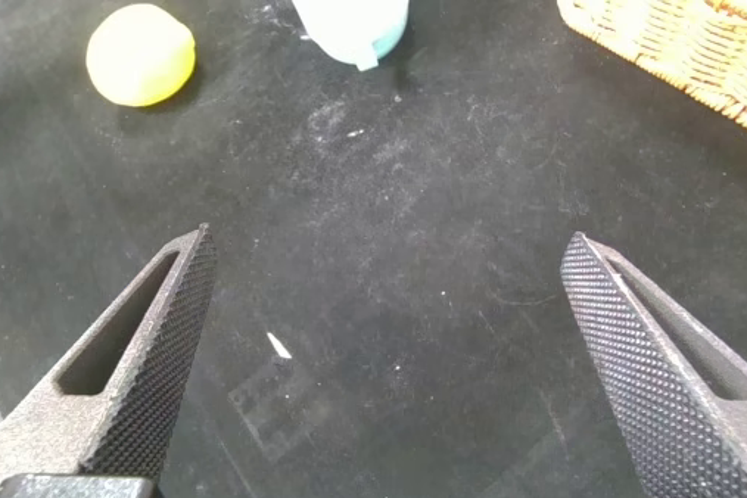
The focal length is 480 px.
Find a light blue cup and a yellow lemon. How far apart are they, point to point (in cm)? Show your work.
Light blue cup: at (354, 28), depth ~ 31.0 cm
Yellow lemon: at (142, 44), depth ~ 35.0 cm
Gap in the image plane ~ 15.7 cm
Depth gap = 35.0 - 31.0 = 4.0 cm
Distance = sqrt(gap in the image plane**2 + depth gap**2) = sqrt(15.7**2 + 4.0**2) = 16.2 cm
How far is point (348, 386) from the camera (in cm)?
27.4
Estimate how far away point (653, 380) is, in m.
0.085
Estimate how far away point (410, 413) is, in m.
0.260
